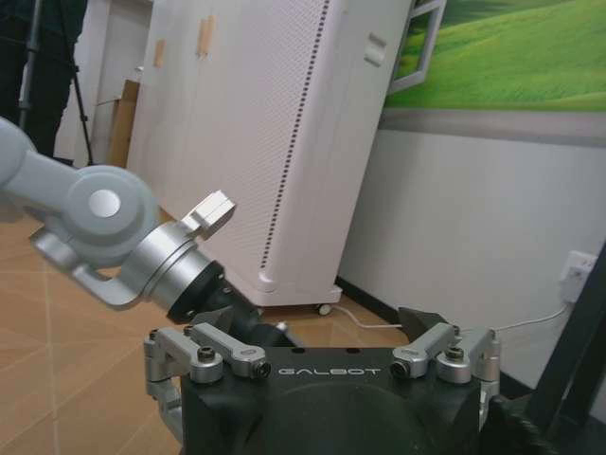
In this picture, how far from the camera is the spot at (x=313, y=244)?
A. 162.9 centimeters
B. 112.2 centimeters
B
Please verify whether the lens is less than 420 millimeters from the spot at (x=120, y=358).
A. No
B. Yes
A
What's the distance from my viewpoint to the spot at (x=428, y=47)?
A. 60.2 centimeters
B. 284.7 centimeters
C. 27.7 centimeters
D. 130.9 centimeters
D
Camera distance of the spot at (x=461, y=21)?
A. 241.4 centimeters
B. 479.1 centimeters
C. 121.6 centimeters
C
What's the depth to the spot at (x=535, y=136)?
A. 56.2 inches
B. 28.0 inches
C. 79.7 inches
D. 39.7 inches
D
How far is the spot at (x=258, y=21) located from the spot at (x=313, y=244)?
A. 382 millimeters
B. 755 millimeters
B
